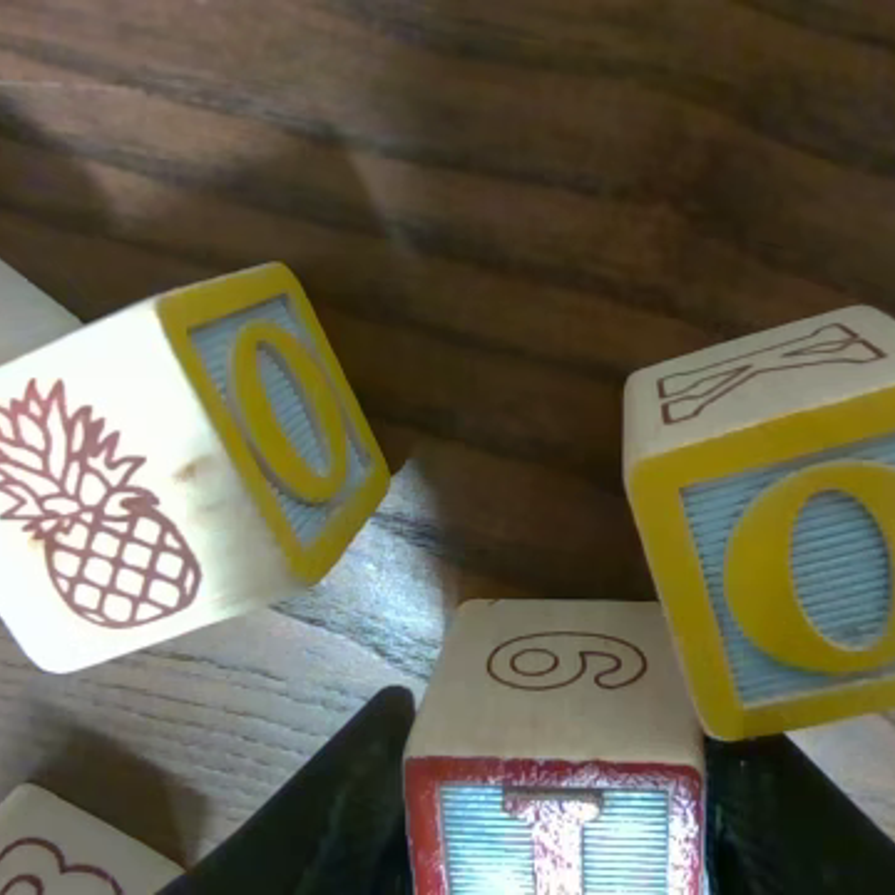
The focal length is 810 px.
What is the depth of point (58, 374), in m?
0.068
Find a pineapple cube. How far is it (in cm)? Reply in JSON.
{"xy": [150, 473], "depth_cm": 7.0}
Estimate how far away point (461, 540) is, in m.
0.104
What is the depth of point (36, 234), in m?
0.096
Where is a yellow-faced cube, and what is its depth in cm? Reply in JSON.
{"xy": [811, 443], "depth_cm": 6.5}
